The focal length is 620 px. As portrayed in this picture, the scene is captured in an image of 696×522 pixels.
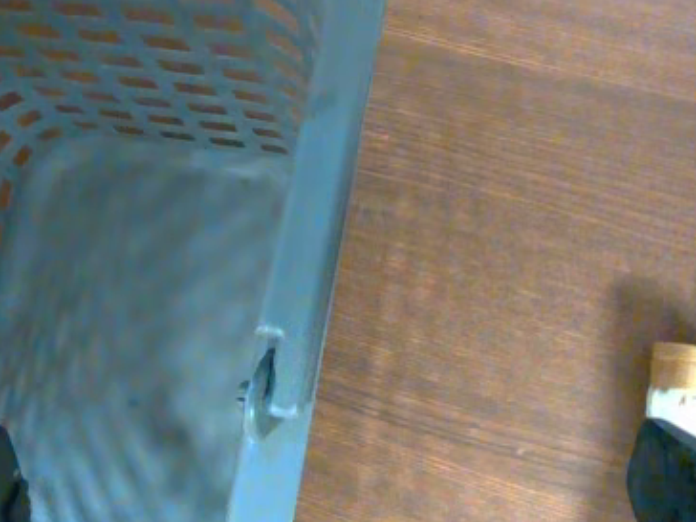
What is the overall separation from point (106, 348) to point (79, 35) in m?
0.203

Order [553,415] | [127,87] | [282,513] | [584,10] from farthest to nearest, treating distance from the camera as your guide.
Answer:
1. [584,10]
2. [553,415]
3. [127,87]
4. [282,513]

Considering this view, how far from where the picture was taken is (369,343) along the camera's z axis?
1.409 feet

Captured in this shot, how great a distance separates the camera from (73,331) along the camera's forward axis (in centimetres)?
40.9

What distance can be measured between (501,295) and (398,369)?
0.283 feet

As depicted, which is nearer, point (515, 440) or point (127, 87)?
point (127, 87)

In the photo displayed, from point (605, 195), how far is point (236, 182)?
25.2cm

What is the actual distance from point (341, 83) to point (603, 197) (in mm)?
327

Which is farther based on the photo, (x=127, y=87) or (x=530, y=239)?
(x=530, y=239)

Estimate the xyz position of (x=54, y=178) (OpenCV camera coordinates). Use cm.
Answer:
(-20.6, -5.8, 42.6)

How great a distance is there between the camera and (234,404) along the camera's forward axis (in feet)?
1.289

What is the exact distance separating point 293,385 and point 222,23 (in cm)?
18.7

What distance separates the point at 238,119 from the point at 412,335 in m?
0.184

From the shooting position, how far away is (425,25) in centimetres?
46.4

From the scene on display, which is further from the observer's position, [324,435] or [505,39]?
[505,39]

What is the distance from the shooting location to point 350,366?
428 mm

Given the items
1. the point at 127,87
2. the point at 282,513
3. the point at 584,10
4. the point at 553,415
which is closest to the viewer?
the point at 282,513

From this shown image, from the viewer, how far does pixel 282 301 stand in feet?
0.469

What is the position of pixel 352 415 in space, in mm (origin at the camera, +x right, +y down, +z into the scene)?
(3, 104, 423)

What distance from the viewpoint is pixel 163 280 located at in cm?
40.9

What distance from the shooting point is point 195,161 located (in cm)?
42.1

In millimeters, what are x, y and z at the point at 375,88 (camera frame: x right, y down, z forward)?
(20, -128, 458)

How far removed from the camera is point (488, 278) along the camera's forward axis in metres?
0.429
